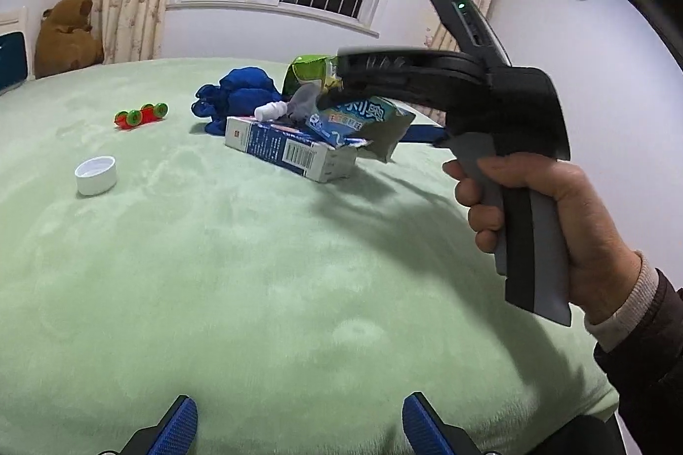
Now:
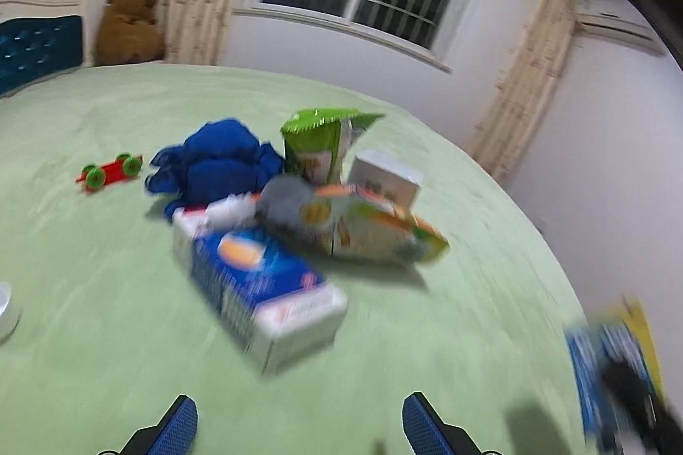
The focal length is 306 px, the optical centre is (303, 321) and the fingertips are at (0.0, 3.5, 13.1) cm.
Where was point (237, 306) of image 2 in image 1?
[296, 148]
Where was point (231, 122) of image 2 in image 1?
[252, 68]
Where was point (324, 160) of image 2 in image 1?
[318, 83]
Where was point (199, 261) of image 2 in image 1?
[258, 137]
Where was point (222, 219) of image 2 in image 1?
[269, 113]
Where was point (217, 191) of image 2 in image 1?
[252, 106]
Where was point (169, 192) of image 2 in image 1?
[210, 114]
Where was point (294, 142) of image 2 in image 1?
[302, 73]
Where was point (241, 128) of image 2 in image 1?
[260, 70]
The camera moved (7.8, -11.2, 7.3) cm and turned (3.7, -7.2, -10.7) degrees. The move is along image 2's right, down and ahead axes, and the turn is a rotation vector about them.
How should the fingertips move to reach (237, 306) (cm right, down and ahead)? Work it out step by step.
Match in image 1: (296, 148)
Lens distortion: too large to triangulate
Depth by eye ≈ 14.6 cm
Right of the camera = (x − centre x) × depth ÷ focal length = (237 − 303) × 14.6 ÷ 306 = -3.1 cm
Down from the camera = (y − centre y) × depth ÷ focal length = (306 − 321) × 14.6 ÷ 306 = -0.7 cm
From the fingertips = (right, down, depth) − fingertips = (-3.1, -0.7, 14.6) − (0.0, 3.5, 13.1) = (-3.1, -4.2, 1.5) cm
If I closed now, would that point be between the fingertips? no
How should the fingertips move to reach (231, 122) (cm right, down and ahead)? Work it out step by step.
Match in image 1: (252, 68)
Lens distortion: too large to triangulate
Depth by eye ≈ 18.7 cm
Right of the camera ≈ -5.3 cm
Down from the camera ≈ -14.8 cm
From the fingertips = (right, down, depth) − fingertips = (-5.3, -14.8, 18.7) − (0.0, 3.5, 13.1) = (-5.3, -18.3, 5.6) cm
If I closed now, would that point be between the fingertips? no
